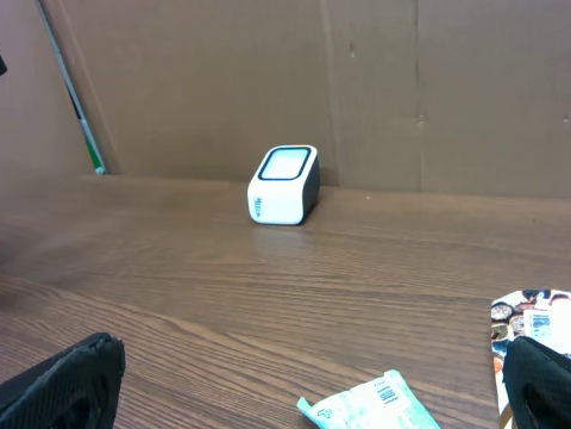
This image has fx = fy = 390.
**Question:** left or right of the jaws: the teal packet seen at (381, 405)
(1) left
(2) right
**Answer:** 2

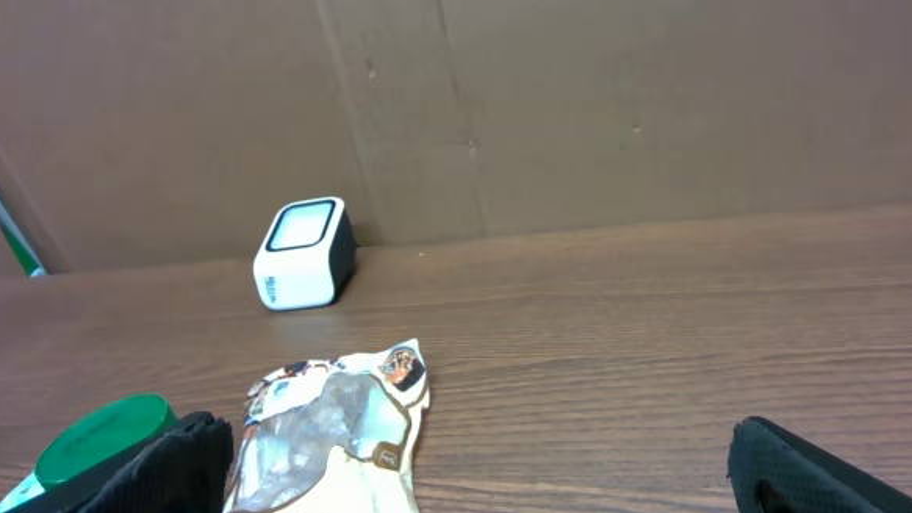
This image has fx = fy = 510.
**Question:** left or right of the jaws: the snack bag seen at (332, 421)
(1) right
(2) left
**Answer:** 2

